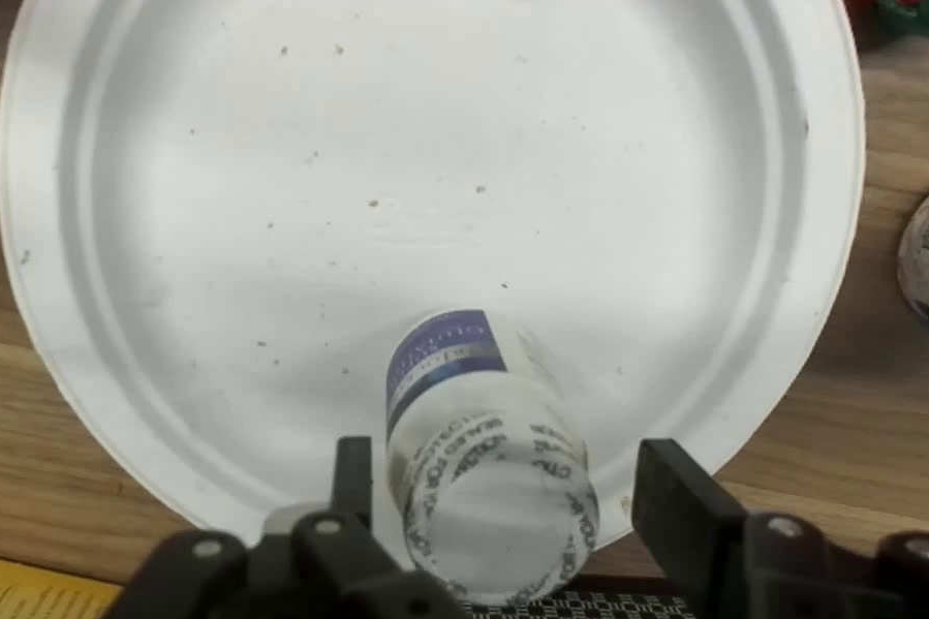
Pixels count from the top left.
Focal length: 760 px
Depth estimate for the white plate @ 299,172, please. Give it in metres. Estimated at 0.208 m.
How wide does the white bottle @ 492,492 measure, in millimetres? About 40 mm, judging by the image.
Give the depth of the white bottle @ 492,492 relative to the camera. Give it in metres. Estimated at 0.149 m.
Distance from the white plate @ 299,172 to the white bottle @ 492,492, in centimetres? Around 10.8 cm, point to point.
